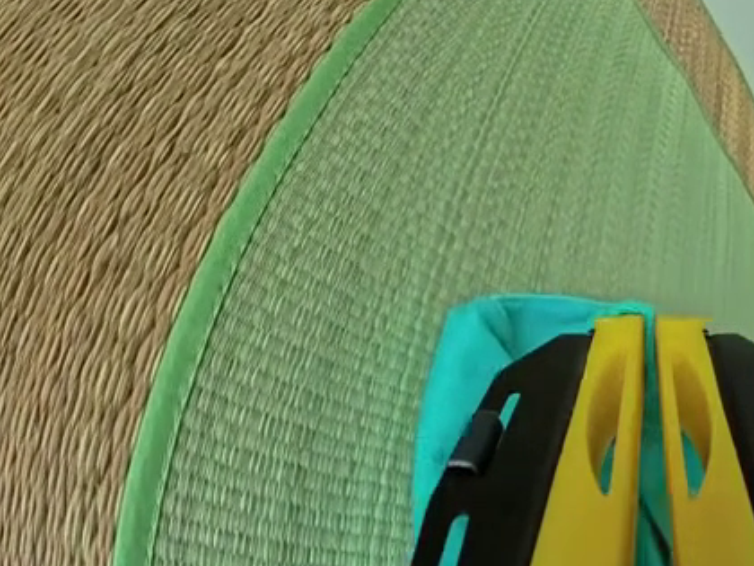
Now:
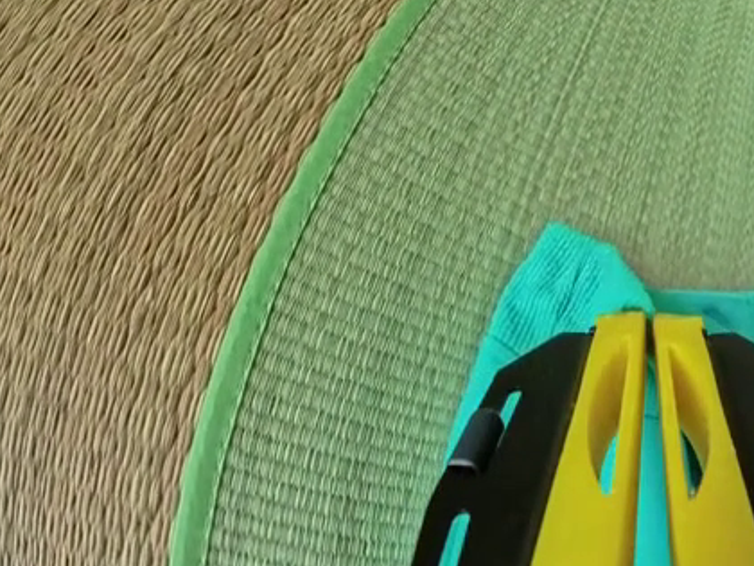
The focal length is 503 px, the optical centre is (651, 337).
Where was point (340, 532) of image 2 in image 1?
[291, 502]
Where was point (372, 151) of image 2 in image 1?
[332, 137]
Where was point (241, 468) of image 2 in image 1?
[197, 429]
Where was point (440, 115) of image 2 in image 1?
[391, 115]
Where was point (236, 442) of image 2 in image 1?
[192, 403]
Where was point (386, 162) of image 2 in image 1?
[344, 149]
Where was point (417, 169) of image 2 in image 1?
[370, 160]
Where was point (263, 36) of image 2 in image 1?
[244, 10]
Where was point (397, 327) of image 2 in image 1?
[348, 302]
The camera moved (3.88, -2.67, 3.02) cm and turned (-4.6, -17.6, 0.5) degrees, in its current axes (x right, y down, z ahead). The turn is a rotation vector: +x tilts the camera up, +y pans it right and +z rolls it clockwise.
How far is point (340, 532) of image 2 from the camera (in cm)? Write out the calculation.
Same point in image 1: (291, 502)
Lens distortion: too large to triangulate
Estimated depth ≈ 16.5 cm
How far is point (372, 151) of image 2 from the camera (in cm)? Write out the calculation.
Same point in image 1: (332, 137)
Lens distortion: too large to triangulate
Estimated depth ≈ 19.0 cm
